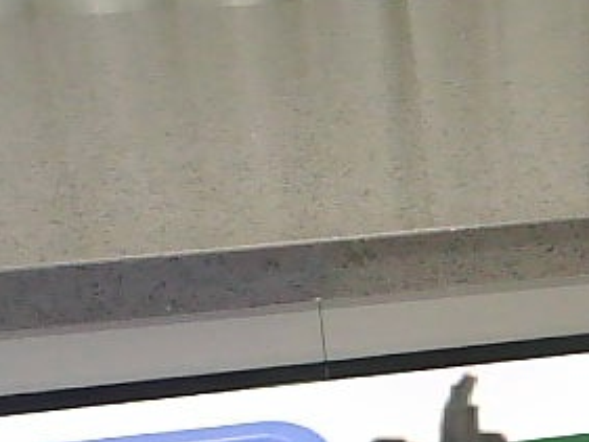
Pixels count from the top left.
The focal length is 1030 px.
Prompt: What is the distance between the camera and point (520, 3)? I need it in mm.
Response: ~1103 millimeters.

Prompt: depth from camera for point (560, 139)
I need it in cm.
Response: ~70.1 centimeters.

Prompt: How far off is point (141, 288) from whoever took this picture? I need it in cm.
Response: ~59.8 centimeters.

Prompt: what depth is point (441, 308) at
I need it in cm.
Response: ~60.7 centimeters.

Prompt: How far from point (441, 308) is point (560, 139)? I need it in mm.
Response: ~174 millimeters.

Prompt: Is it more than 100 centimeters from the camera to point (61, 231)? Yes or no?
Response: No.

